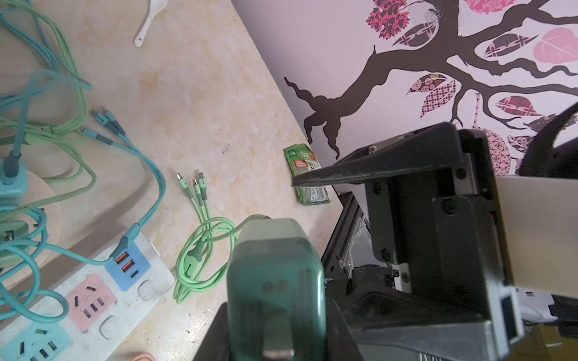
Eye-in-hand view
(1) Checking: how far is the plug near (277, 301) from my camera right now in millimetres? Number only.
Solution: 74
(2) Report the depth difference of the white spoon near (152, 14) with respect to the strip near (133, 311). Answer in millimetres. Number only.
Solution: 144
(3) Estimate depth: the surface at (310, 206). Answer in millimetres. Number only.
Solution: 622
